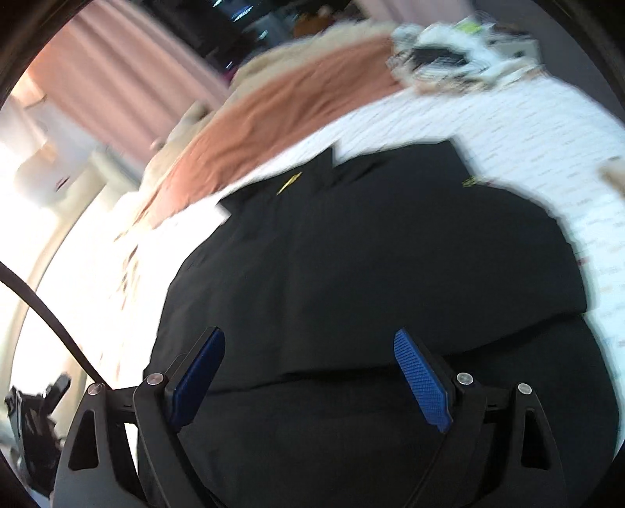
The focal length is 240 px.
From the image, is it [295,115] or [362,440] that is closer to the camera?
[362,440]

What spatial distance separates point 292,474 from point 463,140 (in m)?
0.43

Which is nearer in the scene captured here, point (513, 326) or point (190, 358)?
point (190, 358)

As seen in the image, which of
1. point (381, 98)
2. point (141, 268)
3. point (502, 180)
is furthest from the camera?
point (141, 268)

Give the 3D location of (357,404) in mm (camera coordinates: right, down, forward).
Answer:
(35, 103, 157)

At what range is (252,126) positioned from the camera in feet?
1.59

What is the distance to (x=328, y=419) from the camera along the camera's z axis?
160mm

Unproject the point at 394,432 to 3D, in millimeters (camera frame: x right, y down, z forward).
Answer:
(57, 113, 130)

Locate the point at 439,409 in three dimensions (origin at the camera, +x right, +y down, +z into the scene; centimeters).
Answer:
(4.2, 4.7, 6.1)

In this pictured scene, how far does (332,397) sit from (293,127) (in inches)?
20.15

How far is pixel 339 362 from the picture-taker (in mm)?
172

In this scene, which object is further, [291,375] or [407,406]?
[291,375]

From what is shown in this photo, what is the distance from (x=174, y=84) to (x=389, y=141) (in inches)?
48.13

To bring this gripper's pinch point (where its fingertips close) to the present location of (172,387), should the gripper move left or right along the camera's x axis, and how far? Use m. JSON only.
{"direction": "left", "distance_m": 0.047}

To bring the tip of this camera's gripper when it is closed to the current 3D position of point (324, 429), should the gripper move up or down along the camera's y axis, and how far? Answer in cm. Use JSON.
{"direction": "down", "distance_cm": 8.9}

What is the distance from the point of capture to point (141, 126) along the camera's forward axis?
1003mm

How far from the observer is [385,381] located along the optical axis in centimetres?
15.7

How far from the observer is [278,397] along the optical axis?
0.19m

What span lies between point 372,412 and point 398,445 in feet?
0.11

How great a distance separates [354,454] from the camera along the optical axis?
132 mm

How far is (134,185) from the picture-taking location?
127.6 cm

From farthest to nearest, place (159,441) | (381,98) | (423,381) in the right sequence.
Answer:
(381,98)
(423,381)
(159,441)

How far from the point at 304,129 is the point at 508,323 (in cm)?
51.2

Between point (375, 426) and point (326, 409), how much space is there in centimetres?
4.3

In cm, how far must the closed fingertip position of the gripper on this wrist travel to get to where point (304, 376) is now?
8.2

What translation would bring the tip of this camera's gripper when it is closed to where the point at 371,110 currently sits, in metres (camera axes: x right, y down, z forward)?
(0.129, -0.362, 0.300)

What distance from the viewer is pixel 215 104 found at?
1.00 metres
